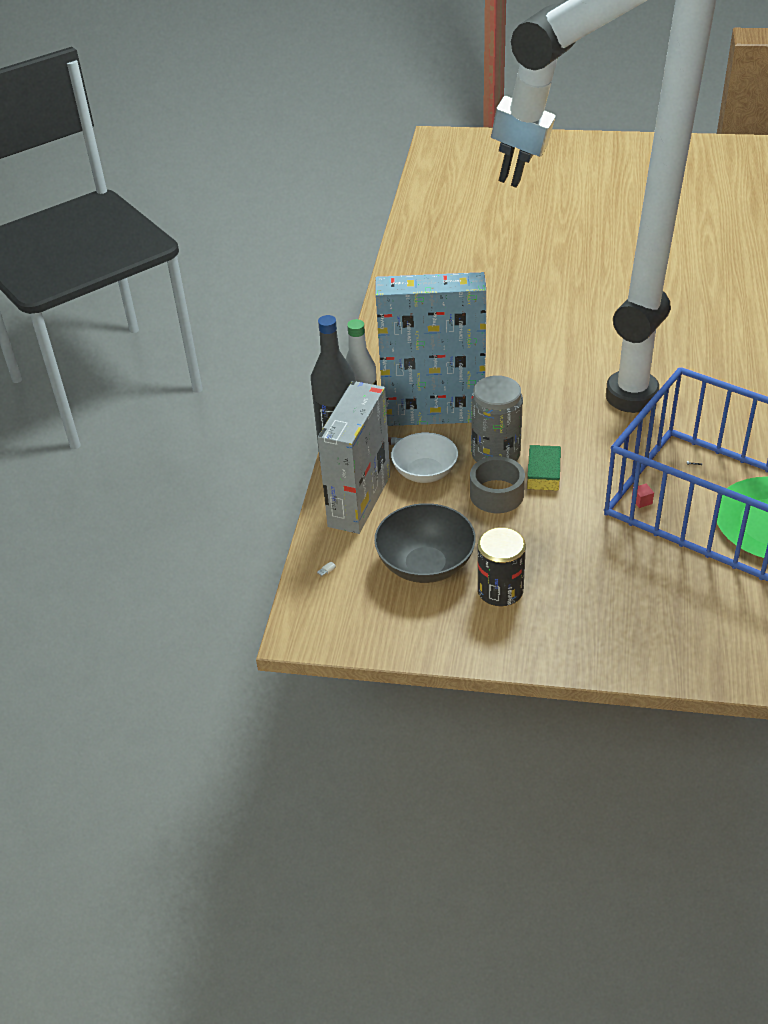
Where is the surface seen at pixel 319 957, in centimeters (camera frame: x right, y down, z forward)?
(-11.5, 79.3, 210.0)

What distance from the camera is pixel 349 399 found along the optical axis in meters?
1.947

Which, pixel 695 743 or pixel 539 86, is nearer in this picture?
pixel 539 86

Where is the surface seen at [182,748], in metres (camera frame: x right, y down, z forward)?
(-0.417, 0.489, 2.440)

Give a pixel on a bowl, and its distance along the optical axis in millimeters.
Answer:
(424,457), 2133 millimeters

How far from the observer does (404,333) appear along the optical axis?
2.065m

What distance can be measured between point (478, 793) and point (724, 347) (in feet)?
3.308

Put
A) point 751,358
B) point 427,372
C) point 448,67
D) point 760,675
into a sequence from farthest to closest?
point 448,67 → point 751,358 → point 427,372 → point 760,675

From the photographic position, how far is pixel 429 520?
1.977 m

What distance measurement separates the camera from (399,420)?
220.0cm

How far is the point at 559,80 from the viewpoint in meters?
4.674

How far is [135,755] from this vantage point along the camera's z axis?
2.433 m

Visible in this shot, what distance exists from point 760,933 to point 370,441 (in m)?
1.116

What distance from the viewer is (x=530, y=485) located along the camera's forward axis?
2.057m

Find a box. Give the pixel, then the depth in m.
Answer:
(431, 345), 2.083 m

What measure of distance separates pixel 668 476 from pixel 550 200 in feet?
3.243

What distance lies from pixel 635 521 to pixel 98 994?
4.086ft

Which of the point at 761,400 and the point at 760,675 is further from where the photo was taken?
the point at 761,400

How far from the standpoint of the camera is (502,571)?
1.810m
